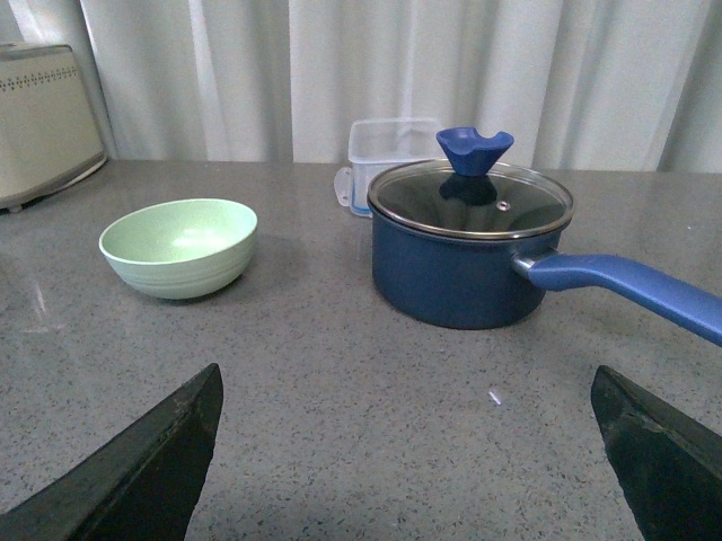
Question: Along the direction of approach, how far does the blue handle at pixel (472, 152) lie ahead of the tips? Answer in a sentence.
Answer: To be level with the blue handle at pixel (472, 152), the gripper must still advance 265 millimeters.

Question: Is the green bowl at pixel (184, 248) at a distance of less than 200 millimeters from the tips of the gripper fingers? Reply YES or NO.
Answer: NO

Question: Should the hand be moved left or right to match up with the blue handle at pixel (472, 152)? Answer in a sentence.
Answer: In this image, the blue handle at pixel (472, 152) sits on the gripper's right.

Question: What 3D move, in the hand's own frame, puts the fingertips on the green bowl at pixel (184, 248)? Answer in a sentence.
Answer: In the end effector's own frame, reaching the green bowl at pixel (184, 248) takes a move of 190 millimeters to the left, 135 millimeters down and 333 millimeters forward.

